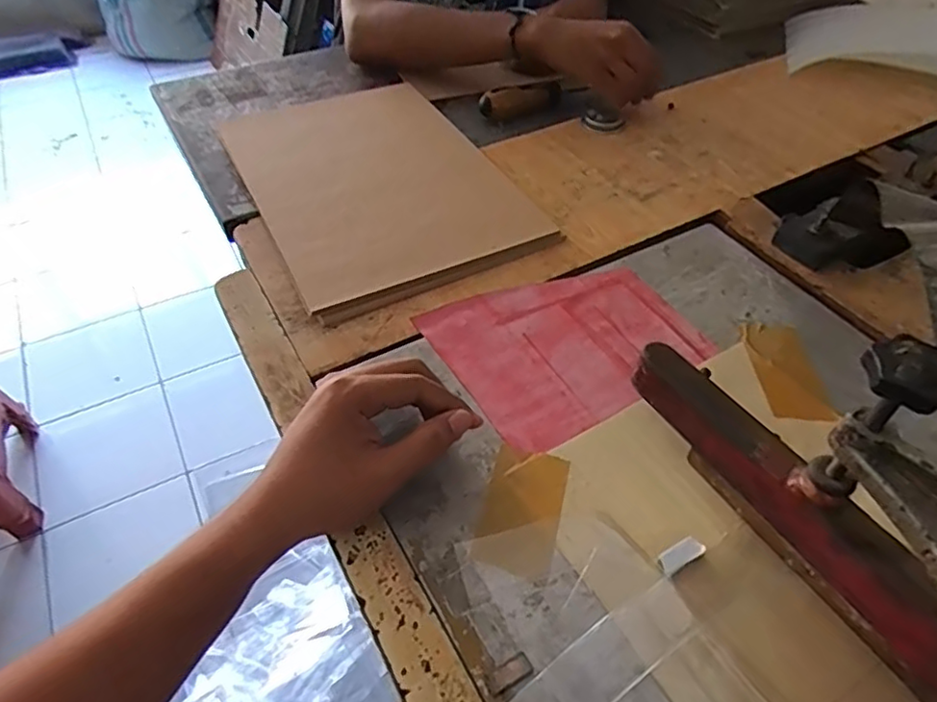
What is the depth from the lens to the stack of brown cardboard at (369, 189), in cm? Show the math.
Edges: (305, 309), (550, 219)
True size parallel to the image plane: about 26.2 cm
Size in pixels = sqrt((550 - 305)^2 + (309 - 219)^2) = 261 px
Focal length: about 620 px
Depth = focal length * true size / size in pixels = 620 * 26.2 / 261 = 62.2 cm
